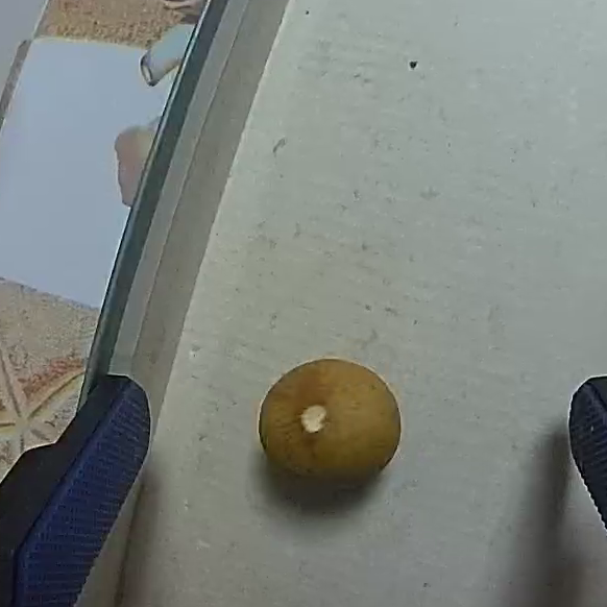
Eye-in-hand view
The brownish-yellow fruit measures 27 millimetres across.
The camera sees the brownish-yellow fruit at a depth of 115 millimetres.
